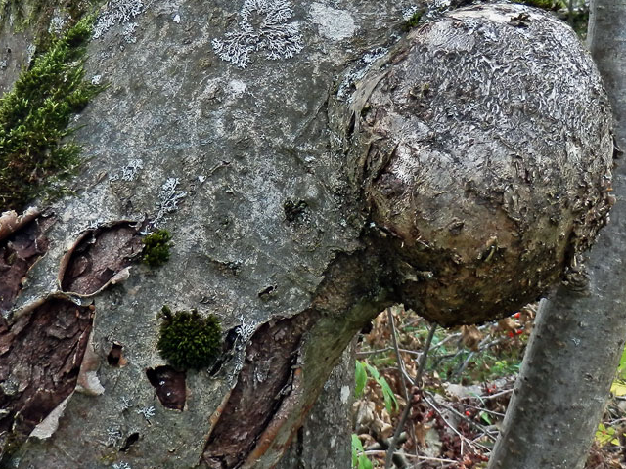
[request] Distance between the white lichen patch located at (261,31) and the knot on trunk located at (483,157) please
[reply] Approx. 11.3 cm
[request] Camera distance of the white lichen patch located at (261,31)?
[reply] Approx. 38.1 cm
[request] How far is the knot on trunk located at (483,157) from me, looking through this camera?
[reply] Approx. 34.7 cm
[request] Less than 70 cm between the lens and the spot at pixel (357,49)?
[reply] Yes
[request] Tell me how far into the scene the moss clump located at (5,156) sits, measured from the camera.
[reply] Approx. 38.0 cm
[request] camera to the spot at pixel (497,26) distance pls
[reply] Approx. 37.4 cm
